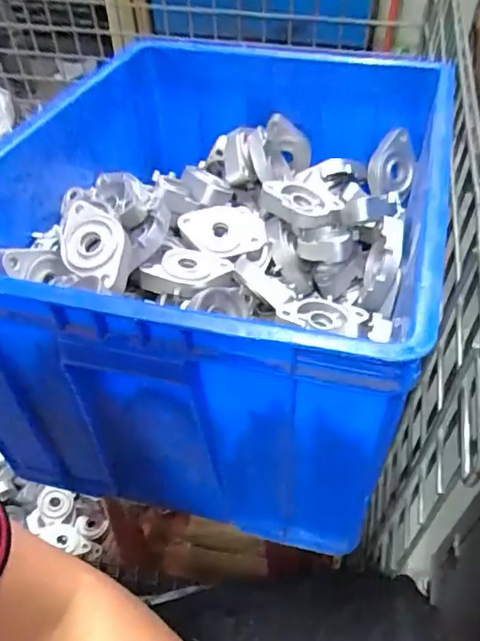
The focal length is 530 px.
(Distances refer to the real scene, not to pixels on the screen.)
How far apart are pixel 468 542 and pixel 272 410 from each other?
0.58m

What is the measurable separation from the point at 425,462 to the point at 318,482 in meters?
0.09

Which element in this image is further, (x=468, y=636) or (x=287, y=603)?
(x=468, y=636)

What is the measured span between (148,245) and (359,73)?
0.35 m

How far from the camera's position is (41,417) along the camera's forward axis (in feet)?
1.62

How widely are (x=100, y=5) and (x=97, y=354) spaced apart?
1.00 m

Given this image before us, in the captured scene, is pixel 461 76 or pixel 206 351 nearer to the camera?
pixel 206 351

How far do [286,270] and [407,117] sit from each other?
27.0cm

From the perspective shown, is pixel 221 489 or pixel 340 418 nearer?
pixel 340 418

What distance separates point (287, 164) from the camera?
77.3 cm

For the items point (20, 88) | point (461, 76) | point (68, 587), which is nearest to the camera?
point (68, 587)

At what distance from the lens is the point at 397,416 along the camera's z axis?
35.0cm

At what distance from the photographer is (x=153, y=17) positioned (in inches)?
47.45

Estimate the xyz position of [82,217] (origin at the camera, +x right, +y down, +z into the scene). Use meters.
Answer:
(-0.156, -0.096, 0.551)

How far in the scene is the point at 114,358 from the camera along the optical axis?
1.238ft

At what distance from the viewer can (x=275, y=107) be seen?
0.78 metres

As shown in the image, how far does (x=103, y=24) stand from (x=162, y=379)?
41.06 inches

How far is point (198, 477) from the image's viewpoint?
48.7 cm

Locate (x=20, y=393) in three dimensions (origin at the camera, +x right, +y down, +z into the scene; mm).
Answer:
(-198, 69, 475)

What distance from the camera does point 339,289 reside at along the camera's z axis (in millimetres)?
656

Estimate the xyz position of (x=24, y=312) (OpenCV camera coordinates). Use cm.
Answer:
(-15.6, -0.2, 39.3)

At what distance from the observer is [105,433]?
481mm

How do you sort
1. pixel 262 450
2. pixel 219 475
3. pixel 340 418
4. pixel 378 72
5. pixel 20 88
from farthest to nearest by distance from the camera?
1. pixel 20 88
2. pixel 378 72
3. pixel 219 475
4. pixel 262 450
5. pixel 340 418
